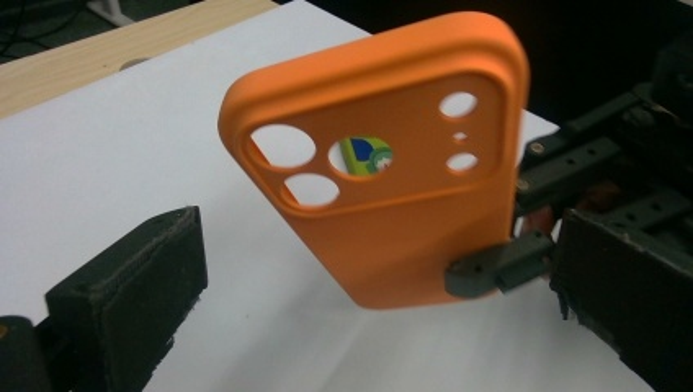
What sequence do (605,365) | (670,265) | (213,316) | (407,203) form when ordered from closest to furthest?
(670,265) → (407,203) → (213,316) → (605,365)

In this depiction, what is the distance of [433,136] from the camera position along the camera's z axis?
0.10 meters

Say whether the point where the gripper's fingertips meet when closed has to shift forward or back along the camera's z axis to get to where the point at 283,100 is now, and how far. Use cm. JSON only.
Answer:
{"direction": "back", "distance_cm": 2.1}

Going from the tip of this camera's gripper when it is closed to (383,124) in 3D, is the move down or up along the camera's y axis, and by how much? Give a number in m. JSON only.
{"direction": "up", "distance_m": 0.027}

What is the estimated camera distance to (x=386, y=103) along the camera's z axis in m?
0.09

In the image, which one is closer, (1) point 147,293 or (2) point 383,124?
(1) point 147,293

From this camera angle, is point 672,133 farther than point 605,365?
No

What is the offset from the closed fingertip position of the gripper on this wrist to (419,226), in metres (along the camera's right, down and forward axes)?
(0.017, 0.004, 0.018)

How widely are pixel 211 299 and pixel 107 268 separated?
0.17 meters

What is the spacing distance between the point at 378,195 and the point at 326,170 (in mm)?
21

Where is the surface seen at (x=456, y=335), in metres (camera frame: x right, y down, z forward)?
(0.075, 0.095, 0.240)

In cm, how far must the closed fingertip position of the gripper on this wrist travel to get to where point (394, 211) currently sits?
1.4

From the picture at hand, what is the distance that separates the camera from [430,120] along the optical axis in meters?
0.10

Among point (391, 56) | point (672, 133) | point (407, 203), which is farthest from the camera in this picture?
point (672, 133)

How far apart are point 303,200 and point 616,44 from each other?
694mm

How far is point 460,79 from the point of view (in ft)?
0.28

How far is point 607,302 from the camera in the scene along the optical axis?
0.237ft

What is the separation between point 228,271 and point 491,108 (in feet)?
0.64

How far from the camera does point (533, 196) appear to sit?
155 mm

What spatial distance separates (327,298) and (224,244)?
8.0 centimetres

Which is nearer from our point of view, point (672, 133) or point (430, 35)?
point (430, 35)

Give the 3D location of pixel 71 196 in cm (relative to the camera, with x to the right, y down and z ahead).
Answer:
(-19.0, 0.0, 24.2)

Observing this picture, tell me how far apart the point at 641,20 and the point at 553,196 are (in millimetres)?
677

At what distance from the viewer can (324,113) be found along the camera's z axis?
9.2 cm

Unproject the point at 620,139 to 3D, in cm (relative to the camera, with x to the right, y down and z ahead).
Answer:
(12.2, -2.5, 15.6)

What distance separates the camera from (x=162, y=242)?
71 millimetres

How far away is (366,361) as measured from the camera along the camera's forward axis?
0.22m
